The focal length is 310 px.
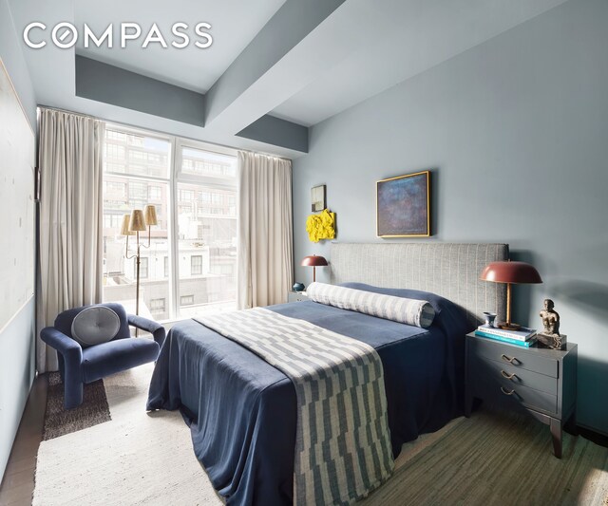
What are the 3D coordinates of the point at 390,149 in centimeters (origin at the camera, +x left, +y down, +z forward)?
(-93, -110, 332)

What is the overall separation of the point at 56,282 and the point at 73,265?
21cm

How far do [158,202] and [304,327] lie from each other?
258 centimetres

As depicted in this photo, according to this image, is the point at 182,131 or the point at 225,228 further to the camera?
the point at 225,228

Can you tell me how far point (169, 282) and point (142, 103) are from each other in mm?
2043

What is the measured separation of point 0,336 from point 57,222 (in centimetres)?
184

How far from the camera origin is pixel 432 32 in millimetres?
2416

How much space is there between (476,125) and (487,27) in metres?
0.70

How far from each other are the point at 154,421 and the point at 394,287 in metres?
2.36

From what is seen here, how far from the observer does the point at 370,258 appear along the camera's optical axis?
3406 millimetres

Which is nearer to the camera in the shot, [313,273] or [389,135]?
[389,135]

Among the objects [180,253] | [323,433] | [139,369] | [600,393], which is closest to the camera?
[323,433]

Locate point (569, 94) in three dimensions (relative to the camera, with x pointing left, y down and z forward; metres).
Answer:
(-1.82, -1.09, 2.14)

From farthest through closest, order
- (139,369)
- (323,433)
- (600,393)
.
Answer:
(139,369), (600,393), (323,433)

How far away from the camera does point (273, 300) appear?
15.0 ft

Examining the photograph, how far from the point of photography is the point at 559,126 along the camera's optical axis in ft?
7.18

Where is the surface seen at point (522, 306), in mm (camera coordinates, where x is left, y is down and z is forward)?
(-1682, 410, 2404)

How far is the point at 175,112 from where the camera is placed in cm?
332

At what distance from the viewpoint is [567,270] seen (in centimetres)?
216

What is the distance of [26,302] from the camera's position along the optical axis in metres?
2.28

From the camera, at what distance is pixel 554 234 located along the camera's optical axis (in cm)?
222

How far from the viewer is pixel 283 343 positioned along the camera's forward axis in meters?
2.05

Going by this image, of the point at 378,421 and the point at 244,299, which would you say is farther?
the point at 244,299
